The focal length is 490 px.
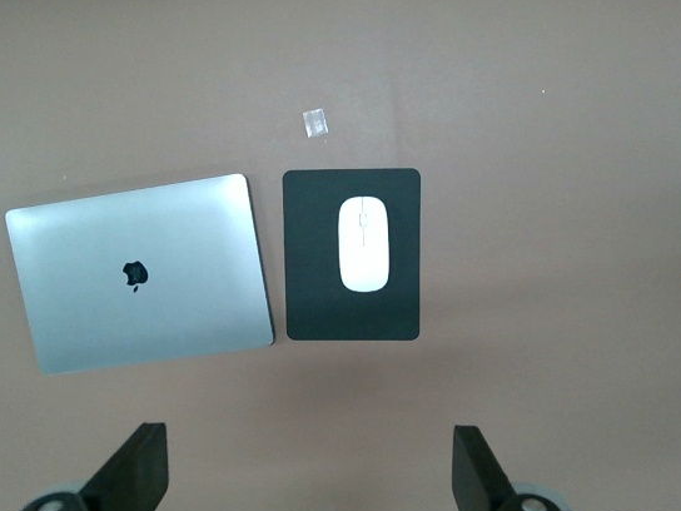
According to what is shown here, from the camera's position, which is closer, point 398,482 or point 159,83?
point 159,83

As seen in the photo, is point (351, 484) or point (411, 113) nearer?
point (411, 113)

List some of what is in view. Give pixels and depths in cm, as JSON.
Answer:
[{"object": "closed silver laptop", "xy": [139, 273], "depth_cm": 59.3}]

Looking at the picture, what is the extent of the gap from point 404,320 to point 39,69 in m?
0.531

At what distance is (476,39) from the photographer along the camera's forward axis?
54.7 cm

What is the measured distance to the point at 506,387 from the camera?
23.52 inches

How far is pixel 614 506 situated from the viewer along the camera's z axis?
0.610 m

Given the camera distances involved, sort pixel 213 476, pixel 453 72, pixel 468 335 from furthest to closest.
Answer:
1. pixel 213 476
2. pixel 468 335
3. pixel 453 72

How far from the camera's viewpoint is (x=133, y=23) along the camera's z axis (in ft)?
1.843

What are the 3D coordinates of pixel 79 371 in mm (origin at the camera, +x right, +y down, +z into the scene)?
(-334, 148, 617)

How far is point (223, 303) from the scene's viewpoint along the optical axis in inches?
23.36

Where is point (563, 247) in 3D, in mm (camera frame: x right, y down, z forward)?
(265, -10, 572)

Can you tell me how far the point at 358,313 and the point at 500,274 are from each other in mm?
176

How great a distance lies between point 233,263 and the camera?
1.920 ft

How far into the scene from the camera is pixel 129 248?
58.9 cm

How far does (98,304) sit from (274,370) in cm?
23.4

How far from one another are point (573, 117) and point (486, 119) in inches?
3.94

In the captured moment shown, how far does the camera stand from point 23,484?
0.645m
